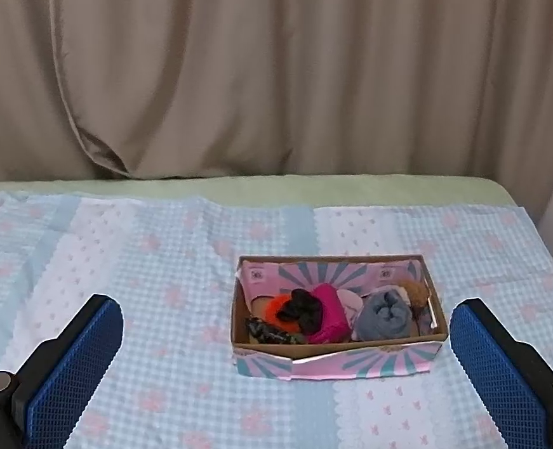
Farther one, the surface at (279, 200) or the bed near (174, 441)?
surface at (279, 200)
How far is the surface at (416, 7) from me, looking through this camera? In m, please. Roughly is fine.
0.73
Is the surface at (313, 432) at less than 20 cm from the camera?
No
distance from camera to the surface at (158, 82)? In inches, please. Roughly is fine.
32
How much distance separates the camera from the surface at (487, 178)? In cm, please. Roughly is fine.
99
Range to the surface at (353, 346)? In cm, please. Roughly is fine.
51
